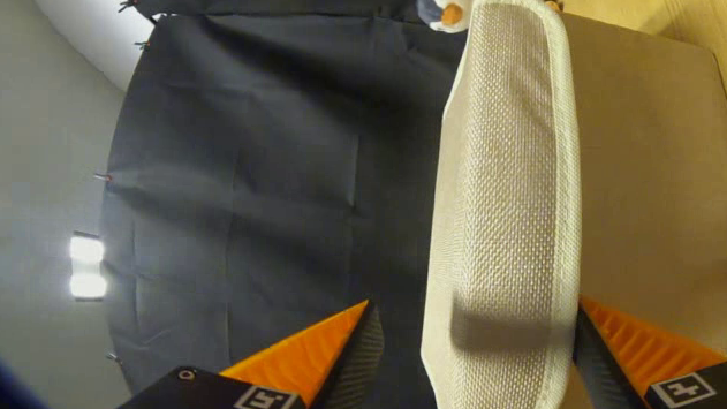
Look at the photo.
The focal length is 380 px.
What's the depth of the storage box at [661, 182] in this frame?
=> 14cm
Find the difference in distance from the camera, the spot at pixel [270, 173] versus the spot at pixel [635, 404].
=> 101cm
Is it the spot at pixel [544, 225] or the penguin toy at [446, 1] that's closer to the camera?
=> the spot at pixel [544, 225]
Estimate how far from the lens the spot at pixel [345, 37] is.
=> 98cm
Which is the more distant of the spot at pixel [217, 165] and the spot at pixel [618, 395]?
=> the spot at pixel [217, 165]
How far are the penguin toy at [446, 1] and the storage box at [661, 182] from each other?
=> 45cm
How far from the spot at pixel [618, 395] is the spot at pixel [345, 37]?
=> 109cm
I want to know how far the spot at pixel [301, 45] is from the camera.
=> 100cm
